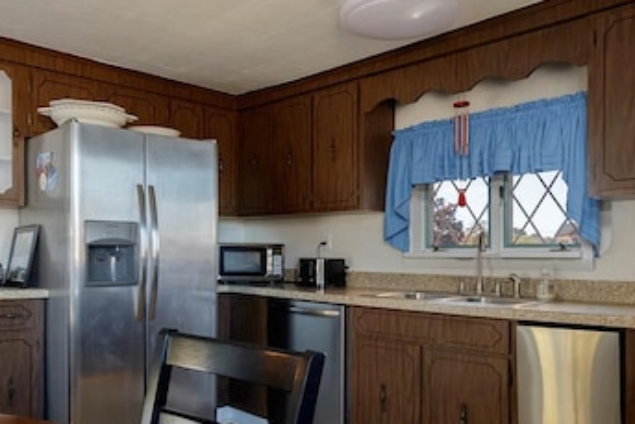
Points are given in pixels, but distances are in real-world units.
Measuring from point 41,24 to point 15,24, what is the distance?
14cm

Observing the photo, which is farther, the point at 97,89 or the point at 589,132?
the point at 97,89

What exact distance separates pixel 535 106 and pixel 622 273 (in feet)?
3.05

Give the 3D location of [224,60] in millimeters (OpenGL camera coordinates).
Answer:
(-577, 919, -3809)

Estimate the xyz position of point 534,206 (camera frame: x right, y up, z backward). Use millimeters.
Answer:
(1163, 17, -3260)

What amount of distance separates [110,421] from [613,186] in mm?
2750

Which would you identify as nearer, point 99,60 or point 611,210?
point 611,210

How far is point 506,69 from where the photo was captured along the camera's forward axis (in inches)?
122

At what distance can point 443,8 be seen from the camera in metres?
2.73

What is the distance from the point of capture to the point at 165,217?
3444mm

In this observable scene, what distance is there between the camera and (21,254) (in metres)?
3.34

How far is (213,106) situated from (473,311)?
2.65 m

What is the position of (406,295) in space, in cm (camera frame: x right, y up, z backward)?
(50, -48, -334)

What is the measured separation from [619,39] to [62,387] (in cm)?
312

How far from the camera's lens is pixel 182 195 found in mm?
3536

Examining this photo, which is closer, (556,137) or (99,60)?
(556,137)

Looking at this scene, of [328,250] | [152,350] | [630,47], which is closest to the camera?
[630,47]

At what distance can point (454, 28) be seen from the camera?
10.7 ft

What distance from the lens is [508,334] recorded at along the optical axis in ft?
8.23

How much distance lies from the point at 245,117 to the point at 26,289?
2.10m

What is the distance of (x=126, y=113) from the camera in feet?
12.4

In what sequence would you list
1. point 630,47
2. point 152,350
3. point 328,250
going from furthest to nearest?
point 328,250
point 152,350
point 630,47

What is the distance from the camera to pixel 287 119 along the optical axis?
4248 millimetres
